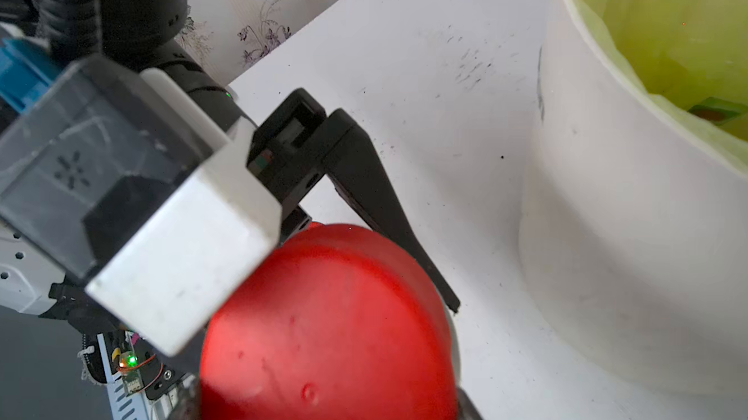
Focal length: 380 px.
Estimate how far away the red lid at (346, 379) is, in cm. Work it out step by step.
Actual size ≈ 5.2 cm
Endpoints: (201, 379), (453, 379)
Size in the image = 453 - 201 = 252 px
Depth = focal length × actual size / size in the image = 380 × 5.2 / 252 = 7.8 cm
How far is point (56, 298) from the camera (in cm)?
34.0
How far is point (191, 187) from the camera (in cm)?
6.8
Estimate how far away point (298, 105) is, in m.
0.151
